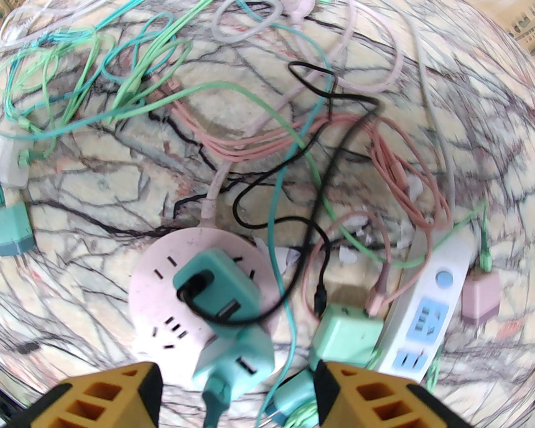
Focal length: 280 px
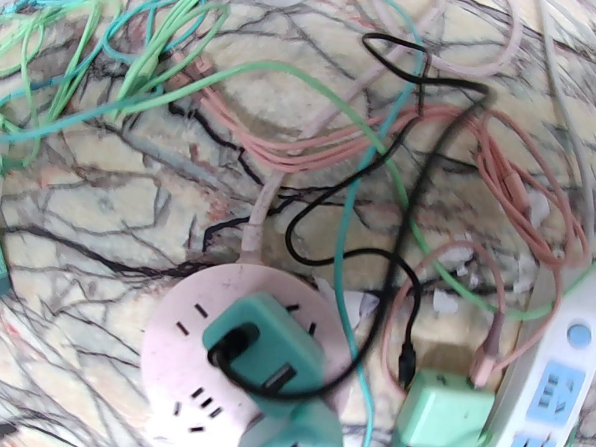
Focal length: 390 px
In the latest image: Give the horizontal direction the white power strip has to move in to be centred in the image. left
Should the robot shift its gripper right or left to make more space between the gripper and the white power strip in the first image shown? left
